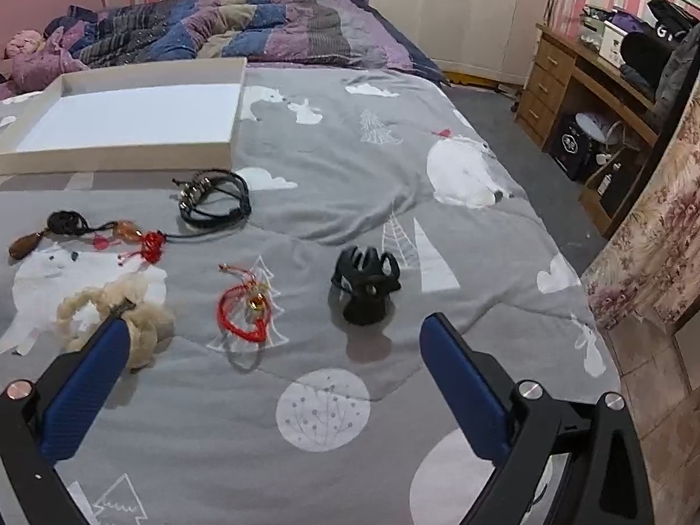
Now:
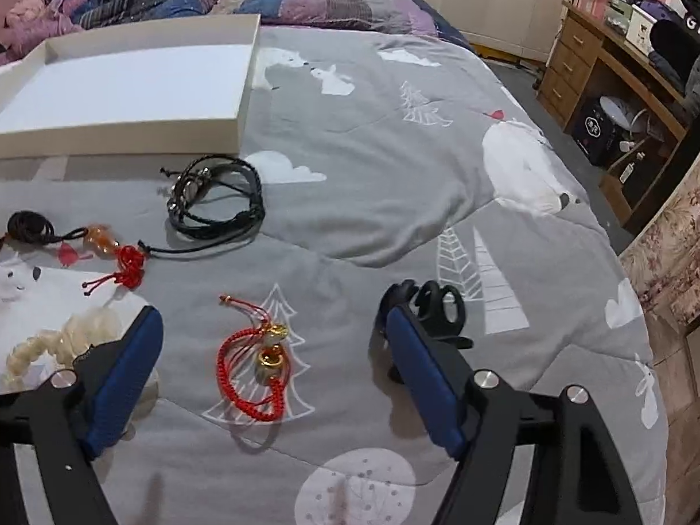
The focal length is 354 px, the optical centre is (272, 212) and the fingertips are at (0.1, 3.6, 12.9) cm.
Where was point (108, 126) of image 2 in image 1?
[130, 147]
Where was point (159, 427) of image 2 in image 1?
[175, 356]
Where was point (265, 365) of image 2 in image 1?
[253, 308]
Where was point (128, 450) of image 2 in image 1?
[150, 374]
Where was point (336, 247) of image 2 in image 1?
[304, 231]
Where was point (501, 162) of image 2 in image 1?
[443, 169]
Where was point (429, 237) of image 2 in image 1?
[376, 224]
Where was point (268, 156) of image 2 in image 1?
[254, 170]
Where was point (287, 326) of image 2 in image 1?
[267, 284]
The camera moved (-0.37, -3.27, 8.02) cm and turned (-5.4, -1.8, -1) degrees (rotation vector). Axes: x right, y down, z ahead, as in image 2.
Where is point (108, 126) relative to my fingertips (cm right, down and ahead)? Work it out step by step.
In image 1: (130, 147)
Lens distortion: too large to triangulate
Depth by eye ~ 24.9 cm
Right of the camera ~ -12.8 cm
Down from the camera ~ -6.7 cm
Offset = (right, down, depth) - fingertips = (-12.8, -6.7, 24.9) - (0.1, 3.6, 12.9) = (-12.9, -10.3, 12.0) cm
Between the fingers? no
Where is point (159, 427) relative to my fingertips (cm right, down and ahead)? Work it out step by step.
In image 1: (175, 356)
Lens distortion: too large to triangulate
Depth by eye ~ 14.7 cm
Right of the camera ~ -5.6 cm
Down from the camera ~ 10.7 cm
Offset = (right, down, depth) - fingertips = (-5.6, 10.7, 14.7) - (0.1, 3.6, 12.9) = (-5.7, 7.1, 1.8) cm
Between the fingers? no
